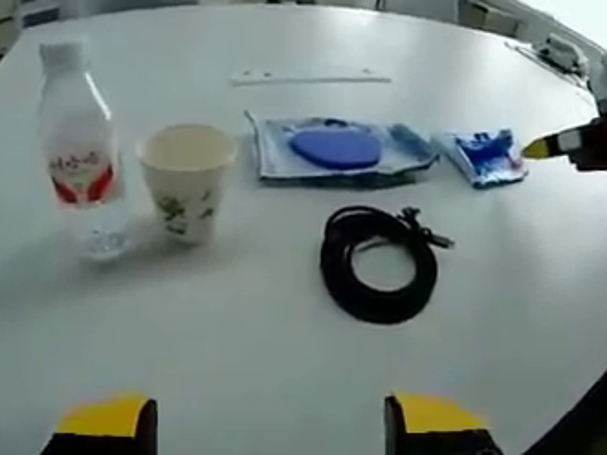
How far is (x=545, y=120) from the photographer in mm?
703

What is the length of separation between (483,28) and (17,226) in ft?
8.439

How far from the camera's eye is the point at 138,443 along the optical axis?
7.9cm

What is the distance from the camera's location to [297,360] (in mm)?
249

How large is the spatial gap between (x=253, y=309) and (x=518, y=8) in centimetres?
294.8

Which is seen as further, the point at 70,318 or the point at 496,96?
the point at 496,96

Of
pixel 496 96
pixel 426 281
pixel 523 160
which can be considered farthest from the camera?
pixel 496 96

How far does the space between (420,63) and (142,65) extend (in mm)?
580

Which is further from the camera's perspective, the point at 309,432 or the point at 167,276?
the point at 167,276

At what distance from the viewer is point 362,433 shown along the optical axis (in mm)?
217

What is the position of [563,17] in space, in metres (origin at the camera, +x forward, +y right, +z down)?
(1.888, 1.793, -1.401)

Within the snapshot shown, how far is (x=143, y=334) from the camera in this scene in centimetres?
24.2

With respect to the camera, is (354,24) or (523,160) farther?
(354,24)

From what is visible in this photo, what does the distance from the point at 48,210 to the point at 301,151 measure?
26.9 cm

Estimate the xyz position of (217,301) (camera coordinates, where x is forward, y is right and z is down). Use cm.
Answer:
(27.3, -6.2, 5.4)

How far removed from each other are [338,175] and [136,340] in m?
0.254

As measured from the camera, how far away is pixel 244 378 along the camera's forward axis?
0.765ft

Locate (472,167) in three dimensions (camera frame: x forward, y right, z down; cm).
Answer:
(44.5, 21.0, -7.3)

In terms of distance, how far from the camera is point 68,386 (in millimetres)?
201

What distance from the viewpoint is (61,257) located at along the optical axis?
0.899ft

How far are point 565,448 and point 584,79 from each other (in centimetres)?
171.9

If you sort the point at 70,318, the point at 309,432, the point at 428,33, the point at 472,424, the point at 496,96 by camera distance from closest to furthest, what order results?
1. the point at 472,424
2. the point at 309,432
3. the point at 70,318
4. the point at 496,96
5. the point at 428,33

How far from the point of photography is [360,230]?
1.110 ft
